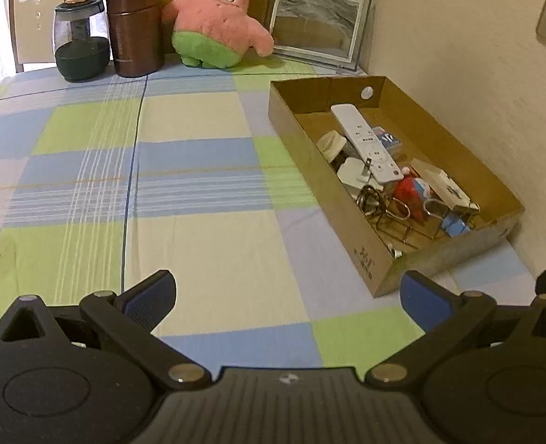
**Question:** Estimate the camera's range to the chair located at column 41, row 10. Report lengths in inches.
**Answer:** ~36.4 in

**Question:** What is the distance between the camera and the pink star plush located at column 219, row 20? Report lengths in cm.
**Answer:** ~55.4 cm

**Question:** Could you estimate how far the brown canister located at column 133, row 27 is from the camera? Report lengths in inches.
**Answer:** ~21.2 in

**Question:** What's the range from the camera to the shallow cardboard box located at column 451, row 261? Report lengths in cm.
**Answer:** ~34.2 cm

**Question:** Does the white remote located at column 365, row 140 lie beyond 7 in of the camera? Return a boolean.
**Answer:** true

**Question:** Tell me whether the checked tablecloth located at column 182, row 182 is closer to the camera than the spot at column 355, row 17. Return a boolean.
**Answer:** true

